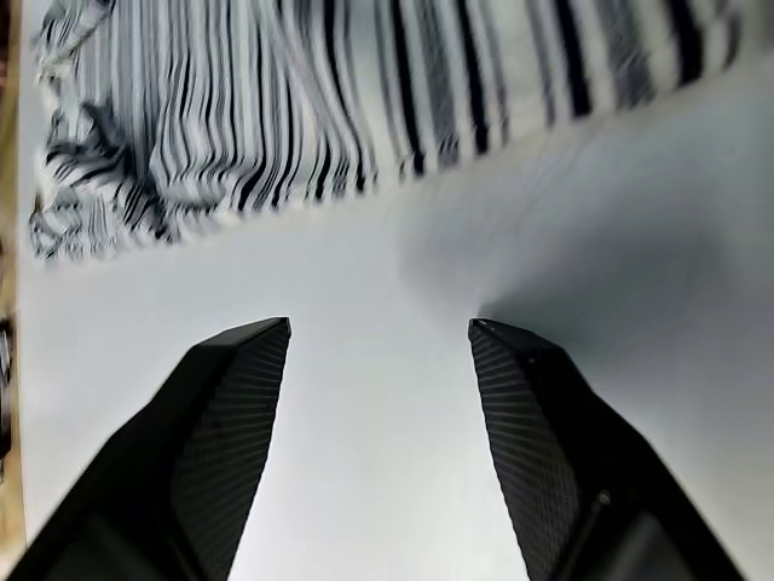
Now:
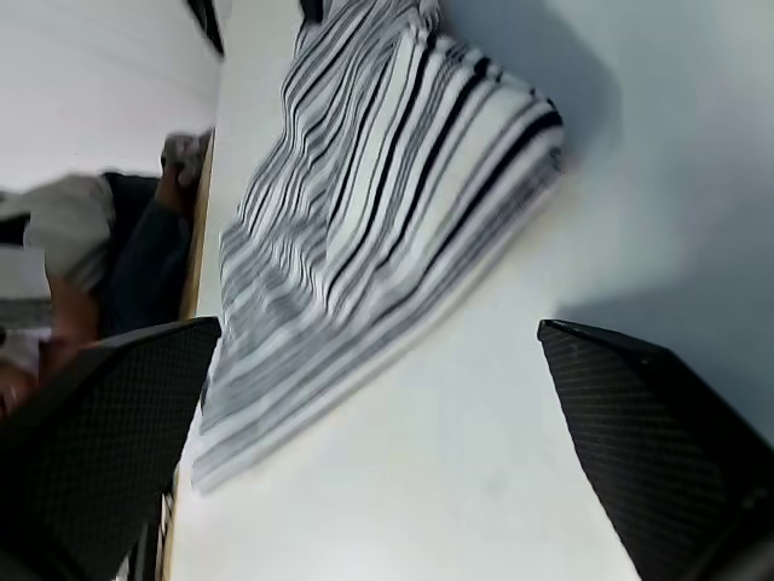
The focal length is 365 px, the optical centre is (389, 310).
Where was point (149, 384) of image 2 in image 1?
on the gripper
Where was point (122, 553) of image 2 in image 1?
on the gripper
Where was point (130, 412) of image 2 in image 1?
on the gripper
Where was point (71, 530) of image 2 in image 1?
on the gripper
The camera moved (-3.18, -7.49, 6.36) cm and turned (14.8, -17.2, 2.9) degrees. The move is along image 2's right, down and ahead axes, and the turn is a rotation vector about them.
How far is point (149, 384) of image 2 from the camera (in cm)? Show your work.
Same point in image 1: it moves with the camera, so can't triangulate
Estimated depth ≈ 6.8 cm
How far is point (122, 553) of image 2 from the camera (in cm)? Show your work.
Same point in image 1: it moves with the camera, so can't triangulate
Estimated depth ≈ 6.2 cm
